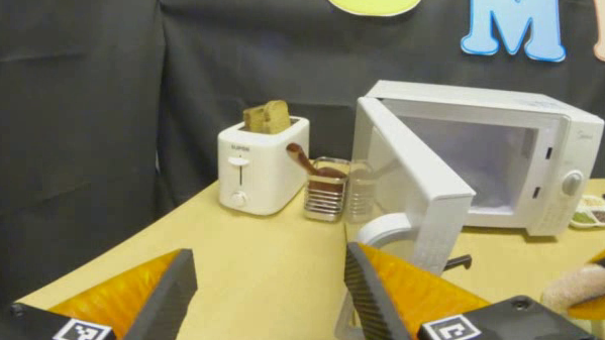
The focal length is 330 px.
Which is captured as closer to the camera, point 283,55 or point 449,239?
point 449,239

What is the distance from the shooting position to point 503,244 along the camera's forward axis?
51.8 centimetres

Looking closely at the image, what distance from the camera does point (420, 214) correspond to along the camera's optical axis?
0.618ft

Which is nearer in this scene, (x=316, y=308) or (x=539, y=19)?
(x=316, y=308)

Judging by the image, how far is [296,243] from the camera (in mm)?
562

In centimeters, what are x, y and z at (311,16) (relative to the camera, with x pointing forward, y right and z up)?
(83.2, 3.4, 49.7)

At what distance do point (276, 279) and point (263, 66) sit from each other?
0.70 meters

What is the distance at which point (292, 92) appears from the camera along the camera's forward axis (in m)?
0.93

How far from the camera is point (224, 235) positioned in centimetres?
56.5

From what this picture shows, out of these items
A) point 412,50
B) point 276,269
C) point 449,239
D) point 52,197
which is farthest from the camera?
point 412,50

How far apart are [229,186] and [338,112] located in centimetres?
45.3

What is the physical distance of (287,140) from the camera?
61.8cm

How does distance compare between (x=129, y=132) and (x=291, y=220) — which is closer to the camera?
(x=291, y=220)

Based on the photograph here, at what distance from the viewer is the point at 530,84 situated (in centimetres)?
79.2

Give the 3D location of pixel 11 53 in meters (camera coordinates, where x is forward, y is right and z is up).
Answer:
(0.432, -0.617, 0.242)

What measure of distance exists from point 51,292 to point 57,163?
0.46 m

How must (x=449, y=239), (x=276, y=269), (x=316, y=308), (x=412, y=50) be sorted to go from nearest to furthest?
1. (x=449, y=239)
2. (x=316, y=308)
3. (x=276, y=269)
4. (x=412, y=50)

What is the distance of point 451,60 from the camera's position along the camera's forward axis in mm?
831

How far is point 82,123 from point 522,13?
51.96 inches

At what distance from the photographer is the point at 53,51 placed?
533mm

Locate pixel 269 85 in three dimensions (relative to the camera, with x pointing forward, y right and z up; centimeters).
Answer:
(92.8, -9.8, 28.6)

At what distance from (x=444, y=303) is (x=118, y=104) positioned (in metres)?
0.92

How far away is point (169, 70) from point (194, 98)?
13.5 centimetres
